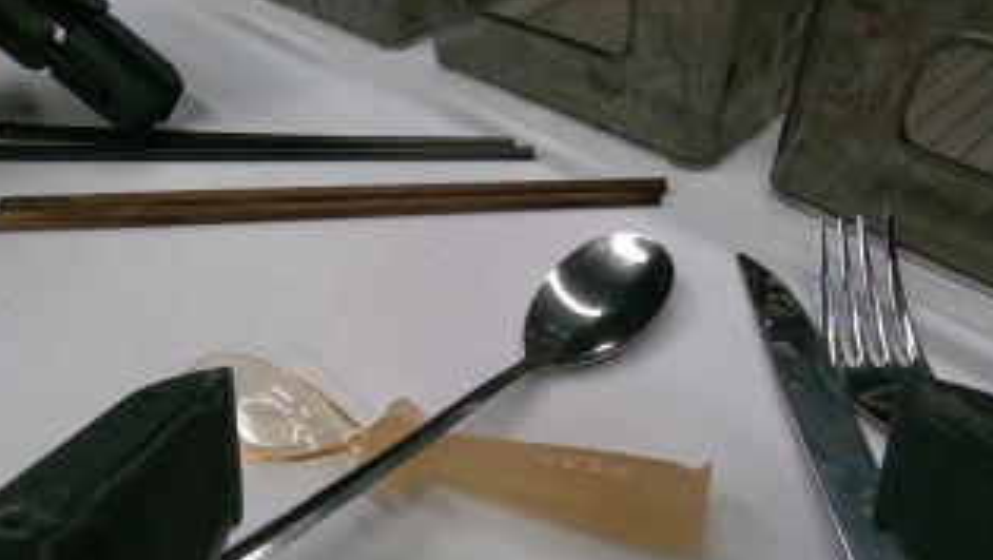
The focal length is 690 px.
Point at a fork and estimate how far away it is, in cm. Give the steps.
Location: (874, 352)
Edge pixels: (825, 333), (908, 311)
Size in pixels = √((908 - 825)² + (333 - 311)²) = 86 px
Physical size ≈ 2.3 cm
Depth = focal length · physical size / size in pixels = 690 · 2.3 / 86 = 18.5 cm
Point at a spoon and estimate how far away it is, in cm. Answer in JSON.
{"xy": [602, 298], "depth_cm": 19.0}
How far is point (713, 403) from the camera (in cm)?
17.2
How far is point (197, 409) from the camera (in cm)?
7.5
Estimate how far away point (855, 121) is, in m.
0.190
